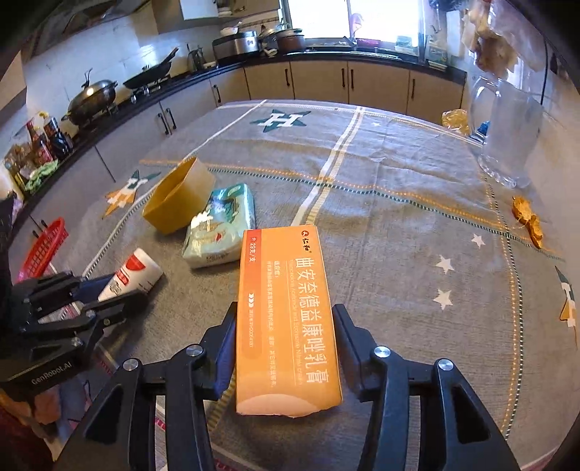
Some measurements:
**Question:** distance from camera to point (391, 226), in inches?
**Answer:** Roughly 6.6 in

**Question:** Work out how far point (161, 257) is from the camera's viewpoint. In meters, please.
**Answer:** Roughly 0.176 m

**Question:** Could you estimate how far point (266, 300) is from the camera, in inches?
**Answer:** Roughly 4.1 in

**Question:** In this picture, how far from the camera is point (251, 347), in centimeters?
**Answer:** Roughly 9.0 cm

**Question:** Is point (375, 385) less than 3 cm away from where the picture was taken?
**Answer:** No

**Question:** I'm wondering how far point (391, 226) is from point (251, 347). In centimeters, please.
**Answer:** Roughly 14.3 cm

